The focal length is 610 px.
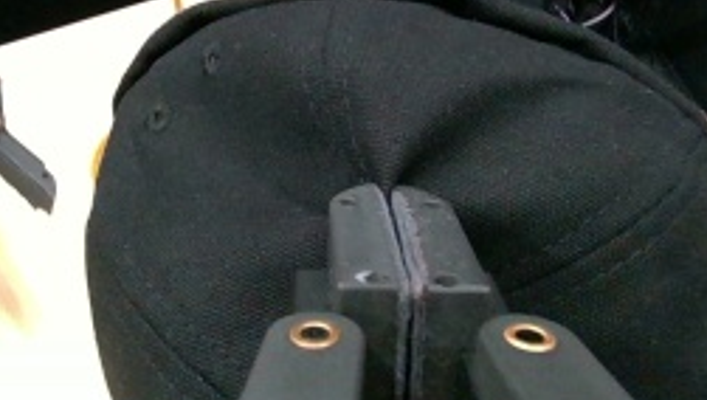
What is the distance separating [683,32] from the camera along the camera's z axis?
1611 mm

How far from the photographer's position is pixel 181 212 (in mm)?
124

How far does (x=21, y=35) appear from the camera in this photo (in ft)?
3.728

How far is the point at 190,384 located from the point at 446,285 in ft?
0.175

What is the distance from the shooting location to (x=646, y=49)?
6.121 feet

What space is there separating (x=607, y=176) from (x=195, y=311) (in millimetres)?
76

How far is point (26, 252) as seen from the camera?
0.372 m

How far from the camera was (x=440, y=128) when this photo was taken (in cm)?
10.9

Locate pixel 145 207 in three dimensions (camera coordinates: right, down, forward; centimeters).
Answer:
(-4.5, 0.1, 13.1)

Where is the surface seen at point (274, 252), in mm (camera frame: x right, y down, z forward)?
(-14, 9, 109)

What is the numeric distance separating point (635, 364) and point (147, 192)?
0.335ft

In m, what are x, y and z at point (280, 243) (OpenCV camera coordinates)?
(-0.013, 0.008, 0.110)

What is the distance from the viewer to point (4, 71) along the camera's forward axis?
1.796 ft

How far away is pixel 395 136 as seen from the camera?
0.356 ft

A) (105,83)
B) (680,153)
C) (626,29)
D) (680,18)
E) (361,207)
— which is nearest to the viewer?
(361,207)

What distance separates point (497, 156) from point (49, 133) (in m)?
0.449

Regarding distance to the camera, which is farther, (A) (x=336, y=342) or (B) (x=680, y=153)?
(B) (x=680, y=153)

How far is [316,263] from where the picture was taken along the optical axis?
10.5 cm

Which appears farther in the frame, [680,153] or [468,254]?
[680,153]

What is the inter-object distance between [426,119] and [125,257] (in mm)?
67

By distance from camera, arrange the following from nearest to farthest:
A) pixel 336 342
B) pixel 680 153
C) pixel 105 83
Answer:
pixel 336 342
pixel 680 153
pixel 105 83
